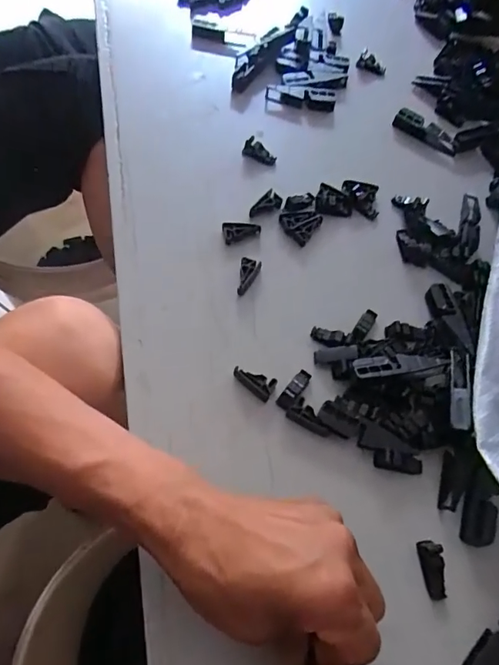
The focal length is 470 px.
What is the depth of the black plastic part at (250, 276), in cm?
35.2
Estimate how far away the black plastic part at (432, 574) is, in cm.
27.4
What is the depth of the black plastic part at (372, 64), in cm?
47.1
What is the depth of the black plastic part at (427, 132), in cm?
43.3
